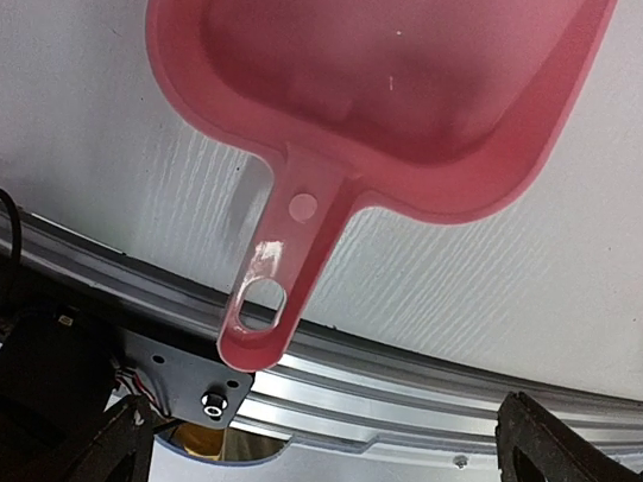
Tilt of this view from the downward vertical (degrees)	34
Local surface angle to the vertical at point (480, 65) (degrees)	90
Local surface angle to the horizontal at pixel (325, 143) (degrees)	84
